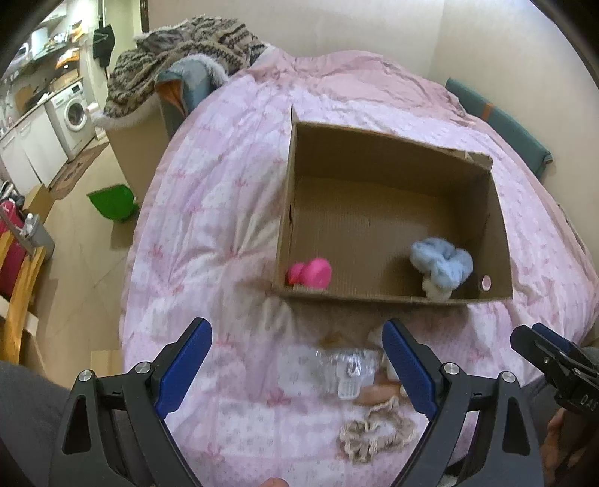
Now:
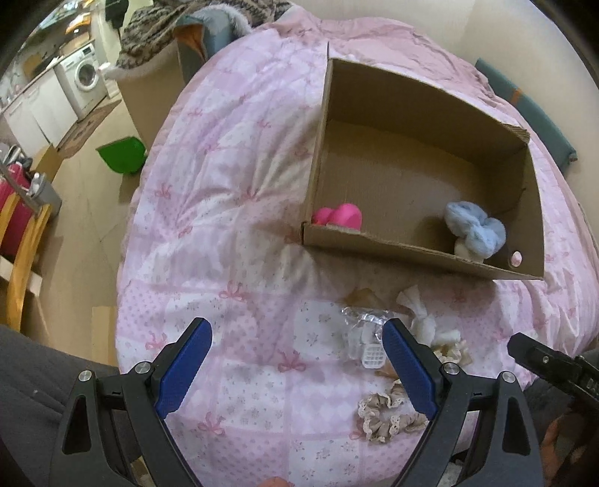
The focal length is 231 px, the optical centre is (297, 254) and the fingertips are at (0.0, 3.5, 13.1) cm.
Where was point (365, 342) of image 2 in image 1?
[339, 377]
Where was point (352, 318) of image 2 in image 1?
[326, 358]
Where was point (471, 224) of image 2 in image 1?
[434, 262]
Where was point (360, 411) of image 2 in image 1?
[341, 435]
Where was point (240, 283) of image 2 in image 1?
[228, 333]
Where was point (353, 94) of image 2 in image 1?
[318, 153]
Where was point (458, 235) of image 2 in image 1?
[423, 272]
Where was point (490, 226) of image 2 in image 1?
[456, 258]
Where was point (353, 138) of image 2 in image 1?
[322, 192]
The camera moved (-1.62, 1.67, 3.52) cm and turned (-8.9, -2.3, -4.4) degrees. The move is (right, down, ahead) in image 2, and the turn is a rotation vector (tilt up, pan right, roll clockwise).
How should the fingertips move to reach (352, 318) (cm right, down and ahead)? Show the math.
Match in image 1: (326, 358)
Lens distortion: small
Without the rotation = (326, 358) rotated by (8.9, 2.3, 4.4) degrees = (327, 320)
Shift in x = 327 - 352 = -25 px
Pixels from centre = 327 - 297 = 30 px
Depth = (focal length * move right - pixels from centre * move ahead) / shift = (231 * (-1.62) - 30 * 3.52) / (-25) = (-374.22 - 105.6) / (-25) = -479.82 / (-25) = 19.2 cm
Right of the camera ≈ 4.9 cm
Down from the camera ≈ 5.5 cm
Offset = (right, down, depth) - fingertips = (4.9, 5.5, 19.2) - (0.0, 3.5, 13.1) = (4.9, 2.0, 6.1) cm
If I closed now, would that point be between the fingertips? no
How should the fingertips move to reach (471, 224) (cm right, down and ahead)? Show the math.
Match in image 1: (434, 262)
Lens distortion: too large to triangulate
Depth ≈ 19.6 cm
Right of the camera ≈ 18.9 cm
Down from the camera ≈ -3.3 cm
Offset = (right, down, depth) - fingertips = (18.9, -3.3, 19.6) - (0.0, 3.5, 13.1) = (18.9, -6.8, 6.5) cm
If I closed now, would that point be between the fingertips? no
